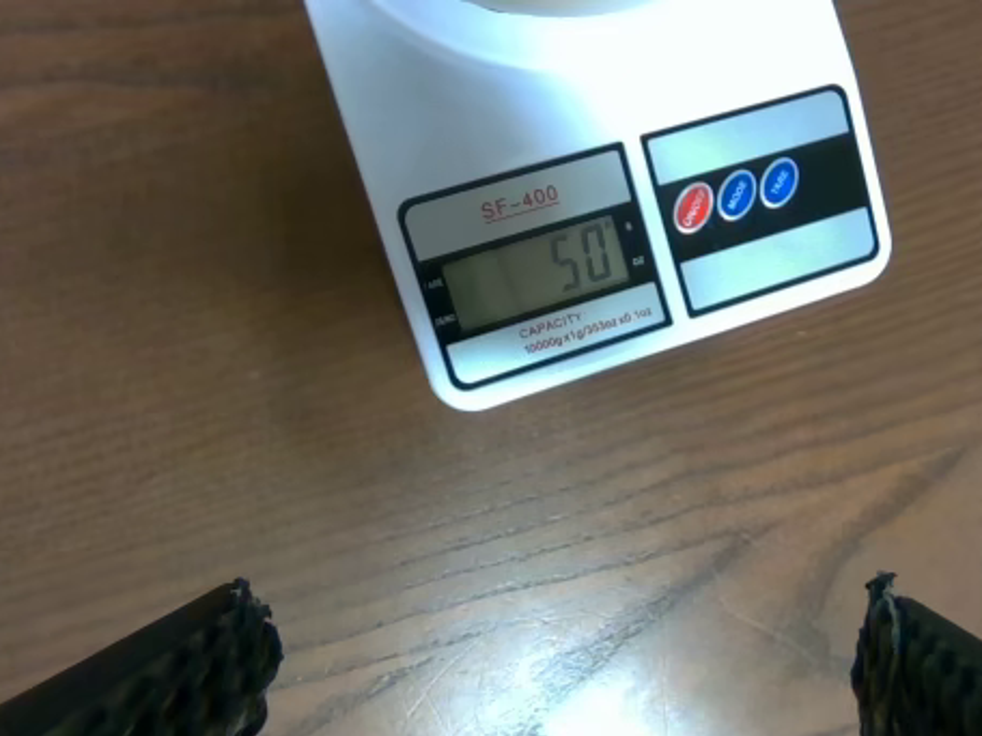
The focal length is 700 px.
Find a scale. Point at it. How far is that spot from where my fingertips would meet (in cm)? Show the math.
Where the fingertips would meet: at (565, 635), depth ≈ 9.5 cm
Scale: at (616, 153), depth ≈ 20.2 cm
Forward = object depth - fingertip depth = 20.2 - 9.5 = 10.7 cm
Right of the fingertips ≈ 1.4 cm
Down from the fingertips ≈ -10.2 cm
Distance = √(forward² + right² + down²) = √(10.7² + 1.4² + (-10.2)²) = 14.8 cm
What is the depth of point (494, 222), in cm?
19.7
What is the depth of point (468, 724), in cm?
21.2
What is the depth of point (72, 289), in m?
0.197
